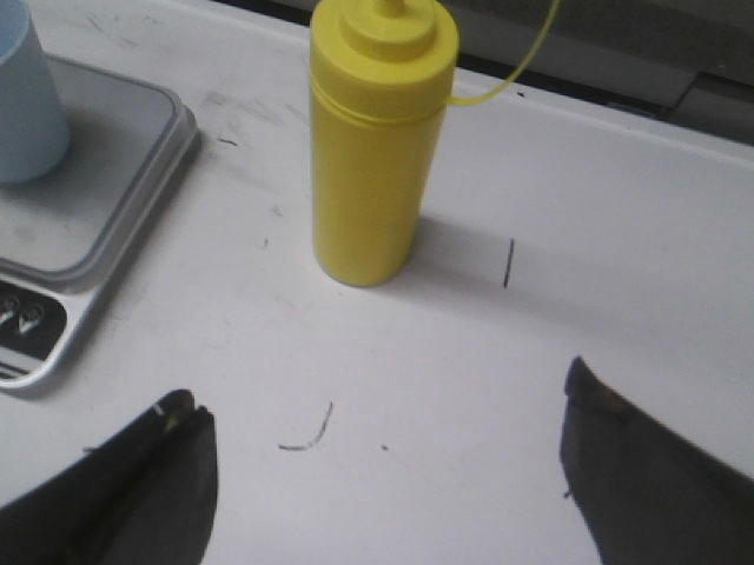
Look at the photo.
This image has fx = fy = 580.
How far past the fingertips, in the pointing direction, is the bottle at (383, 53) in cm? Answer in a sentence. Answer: The forward offset of the bottle at (383, 53) from the gripper's fingertips along the tool axis is 13.8 cm.
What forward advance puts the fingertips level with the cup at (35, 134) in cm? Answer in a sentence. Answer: Counting only the direction the gripper points, the cup at (35, 134) is ahead of the jaw tips by 20.9 cm.
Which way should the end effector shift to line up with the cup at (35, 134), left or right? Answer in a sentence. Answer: In this image, the cup at (35, 134) sits on the gripper's left.
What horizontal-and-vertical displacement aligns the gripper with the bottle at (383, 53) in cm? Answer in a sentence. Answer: Centering the claw on the bottle at (383, 53) means moving it 0.0 cm to the left and 7.0 cm up.
